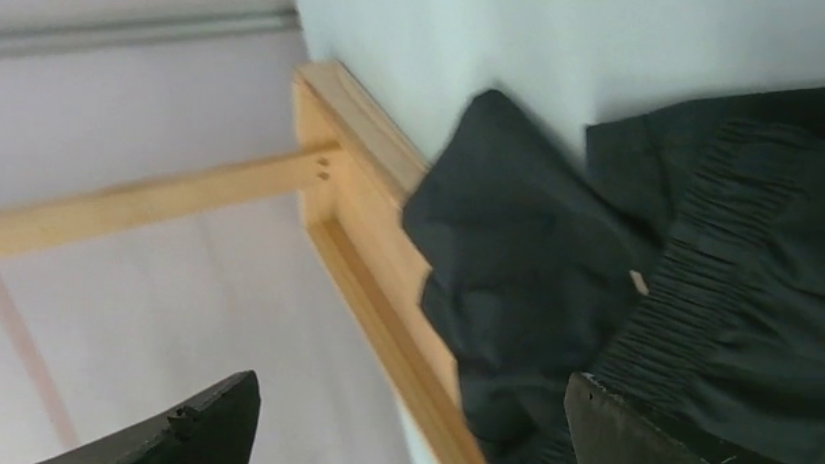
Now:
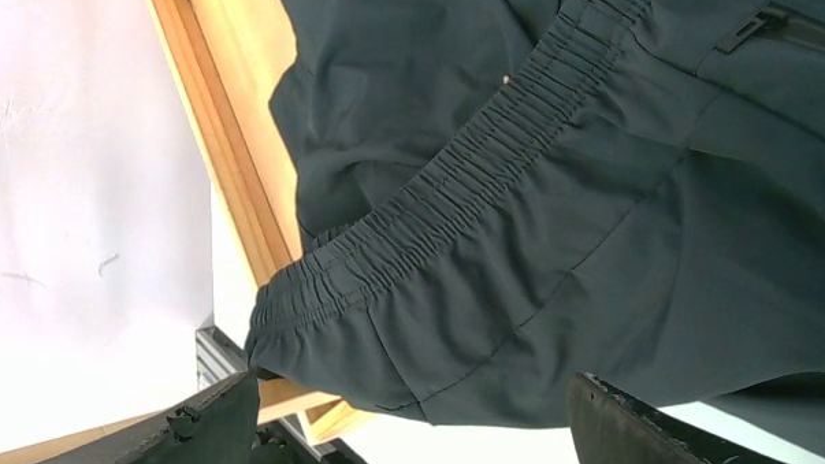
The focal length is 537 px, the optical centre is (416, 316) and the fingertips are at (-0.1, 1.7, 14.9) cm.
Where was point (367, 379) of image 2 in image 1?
out of view
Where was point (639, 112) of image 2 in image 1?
[796, 333]
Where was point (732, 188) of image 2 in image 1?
out of view
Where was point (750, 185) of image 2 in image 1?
out of view
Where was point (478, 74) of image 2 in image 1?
[606, 271]
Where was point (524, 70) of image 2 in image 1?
[654, 292]
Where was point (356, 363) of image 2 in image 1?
out of view
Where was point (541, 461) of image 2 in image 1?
out of view
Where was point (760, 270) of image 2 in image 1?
out of view
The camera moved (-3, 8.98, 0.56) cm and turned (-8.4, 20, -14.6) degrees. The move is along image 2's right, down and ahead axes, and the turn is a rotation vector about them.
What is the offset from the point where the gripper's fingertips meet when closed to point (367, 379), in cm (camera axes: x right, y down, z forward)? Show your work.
Same point in image 1: out of view, so can't triangulate
Depth by eye ≈ 31.2 cm
Right of the camera = (x - centre x) · depth / focal length = (367 - 416) · 31.2 / 537 = -2.8 cm
Down from the camera = (y - centre y) · depth / focal length = (379 - 316) · 31.2 / 537 = 3.7 cm
Offset = (right, down, depth) - fingertips = (-2.8, 3.7, 31.2) - (-0.1, 1.7, 14.9) = (-2.7, 2.0, 16.3) cm
Would closing now pinch that exact spot? no
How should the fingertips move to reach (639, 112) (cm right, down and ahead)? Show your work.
Same point in image 1: (796, 333)
Lens distortion: small
With the camera's turn undone = (796, 333) rotated by (8.4, -20, 14.6) degrees = (559, 317)
Parallax in y = 317 - 112 = 205 px
Pixels from centre = 317 - 316 = 1 px
Depth = (focal length · move down - pixels from centre · move ahead) / parallax = (537 · 8.98 - 1 · 0.56) / 205 = (4822.26 - 0.56) / 205 = 4821.7 / 205 = 23.5 cm
Right of the camera ≈ 9.9 cm
Down from the camera ≈ -9.0 cm
Offset = (right, down, depth) - fingertips = (9.9, -9.0, 23.5) - (-0.1, 1.7, 14.9) = (10.0, -10.7, 8.6) cm
Would closing now pinch that exact spot? no
